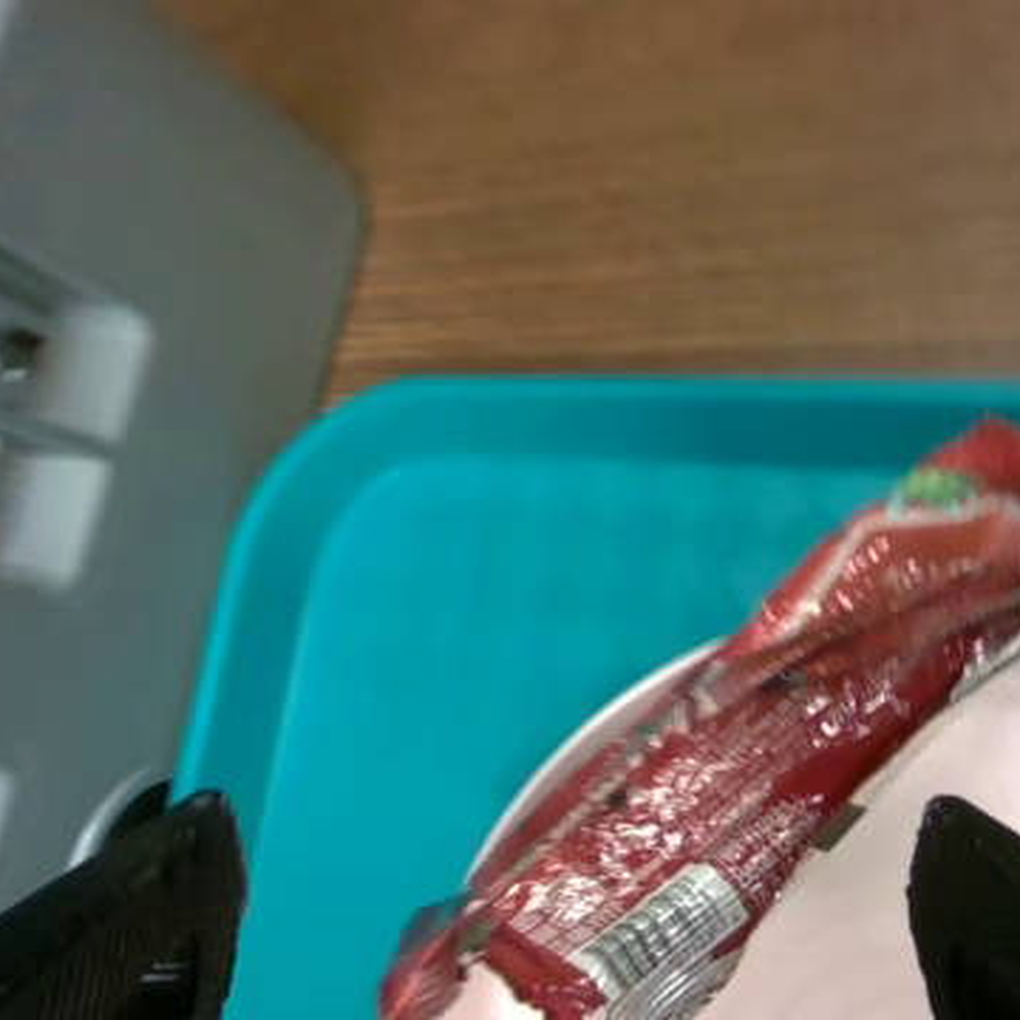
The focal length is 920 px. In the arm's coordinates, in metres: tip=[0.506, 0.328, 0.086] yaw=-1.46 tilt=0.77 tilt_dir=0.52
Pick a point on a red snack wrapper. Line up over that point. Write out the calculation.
Red snack wrapper: at (633, 876)
Going straight down, the gripper lands at: (681, 818)
Offset right in the picture ≈ -0.008 m
Offset up in the picture ≈ -0.009 m
Picture right, in the arm's axes = (cos(yaw), sin(yaw)) = (cos(-1.46), sin(-1.46)) = (0.111, -0.994)
Picture up, in the arm's axes = (-sin(yaw), cos(yaw)) = (0.994, 0.111)
Move = offset right * picture right + offset up * picture up = -0.008 * (0.111, -0.994) + (-0.009) * (0.994, 0.111) = (-0.010, 0.007) m
Target = tip + move = (0.506, 0.328) + (-0.010, 0.007) = (0.496, 0.335) m
Distance to move = sqrt((-0.010)^2 + 0.007^2) = 0.012 m
Lined up before the move (within 0.02 m)? 0.012 < 0.02, so yes
